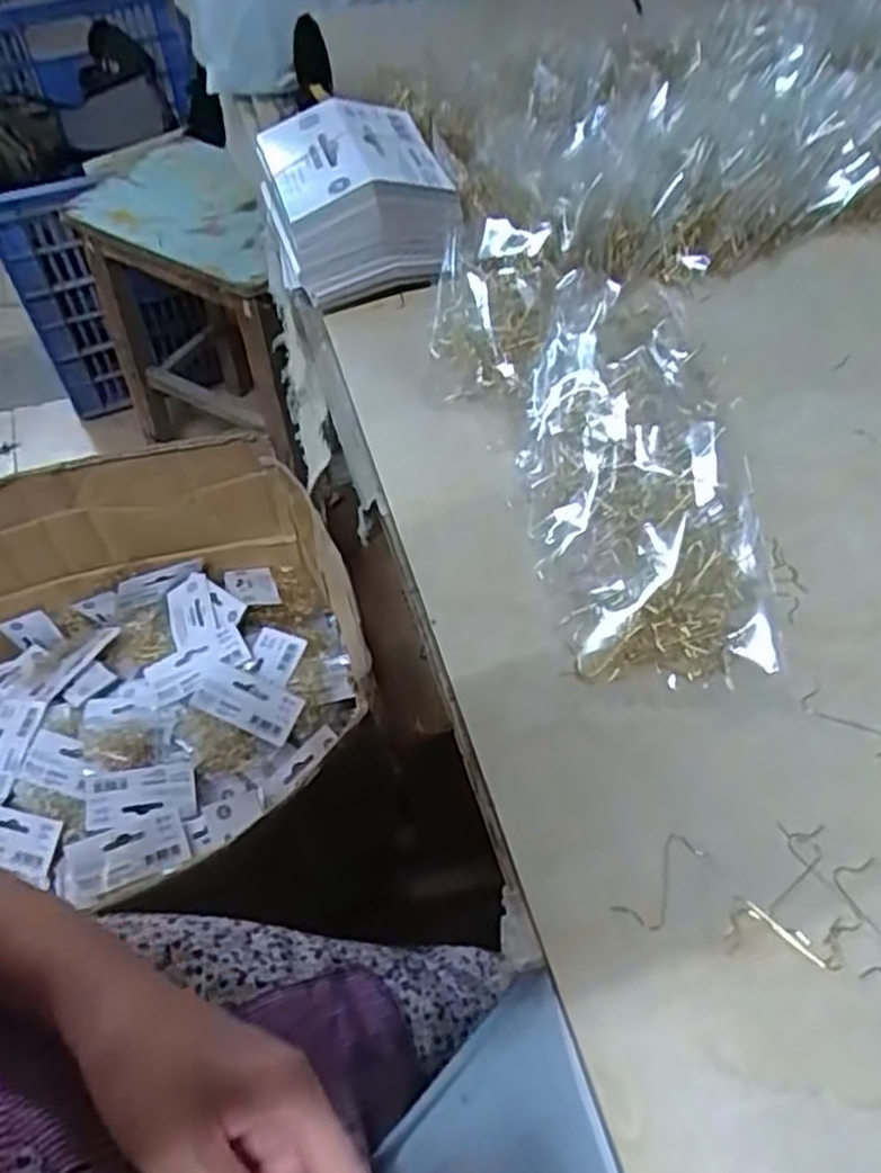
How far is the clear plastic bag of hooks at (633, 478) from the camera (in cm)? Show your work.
Endpoints: (599, 282), (671, 685)
Physical span ≈ 19.8 cm
Apparent span = √((671 - 599)² + (685 - 282)²) = 409 px
Focal length ≈ 810 px
Distance = focal length · physical span / apparent span = 810 · 19.8 / 409 = 39.2 cm
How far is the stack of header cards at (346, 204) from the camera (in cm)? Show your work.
Endpoints: (328, 100), (391, 290)
Physical span ≈ 12.1 cm
Apparent span = √((391 - 328)² + (290 - 100)²) = 200 px
Distance = focal length · physical span / apparent span = 810 · 12.1 / 200 = 49.0 cm
